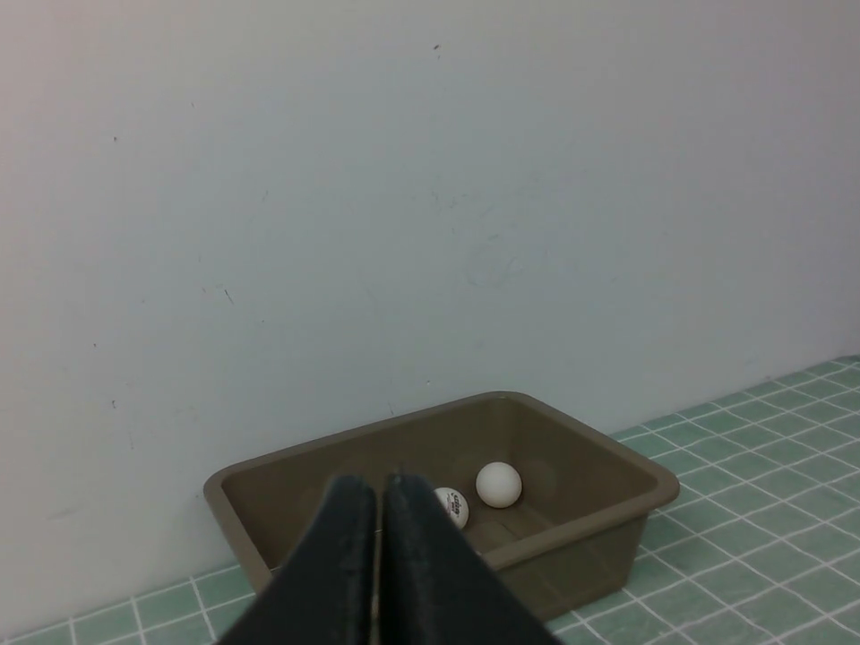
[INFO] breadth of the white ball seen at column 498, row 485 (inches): 1.5
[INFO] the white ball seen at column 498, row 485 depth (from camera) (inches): 28.1
